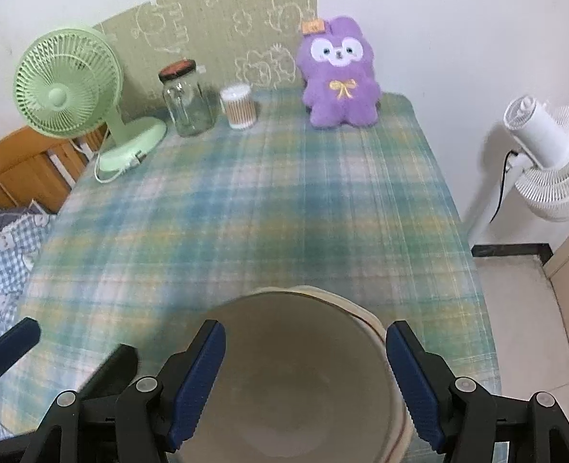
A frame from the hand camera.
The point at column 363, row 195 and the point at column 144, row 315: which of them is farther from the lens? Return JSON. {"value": "point at column 363, row 195"}
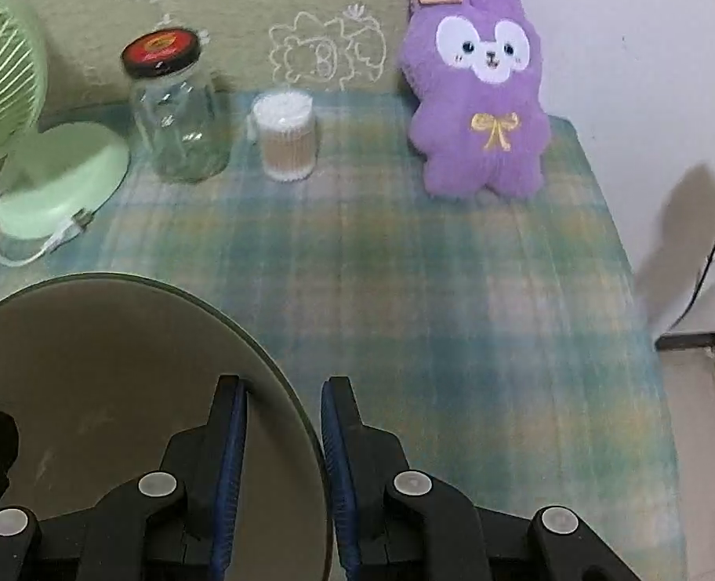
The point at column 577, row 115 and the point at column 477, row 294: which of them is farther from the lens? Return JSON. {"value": "point at column 577, row 115"}
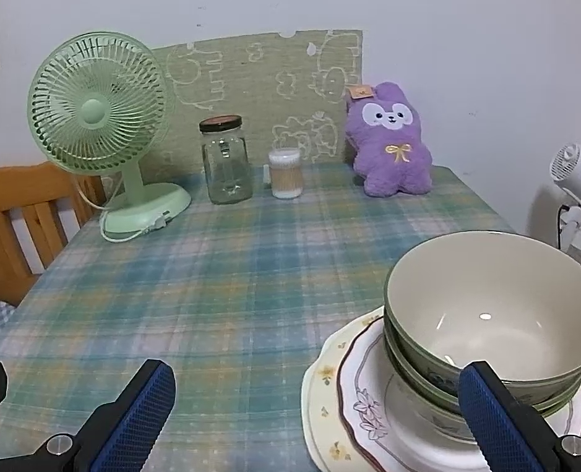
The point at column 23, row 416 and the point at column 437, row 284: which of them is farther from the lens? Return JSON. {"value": "point at column 23, row 416"}
